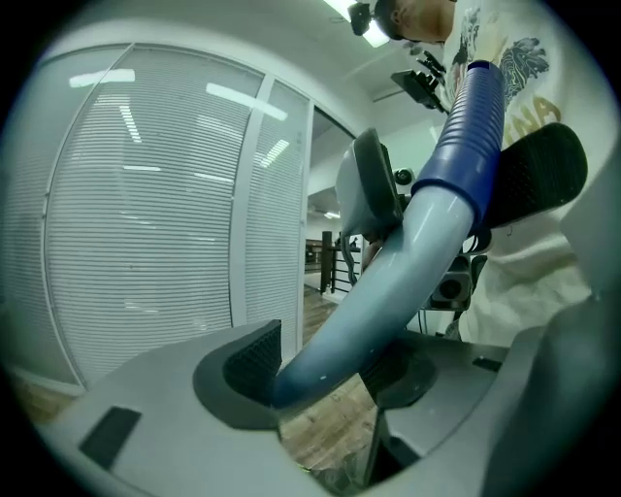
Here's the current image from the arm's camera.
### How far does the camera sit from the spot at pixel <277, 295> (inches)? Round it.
39 inches

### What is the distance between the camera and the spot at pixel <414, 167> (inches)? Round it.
50 inches

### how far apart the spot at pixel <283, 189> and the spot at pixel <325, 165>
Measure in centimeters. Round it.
231 centimeters

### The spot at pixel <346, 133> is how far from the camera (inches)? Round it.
59 inches

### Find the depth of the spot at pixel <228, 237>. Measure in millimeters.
773 millimeters

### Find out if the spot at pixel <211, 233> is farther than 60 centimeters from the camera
yep

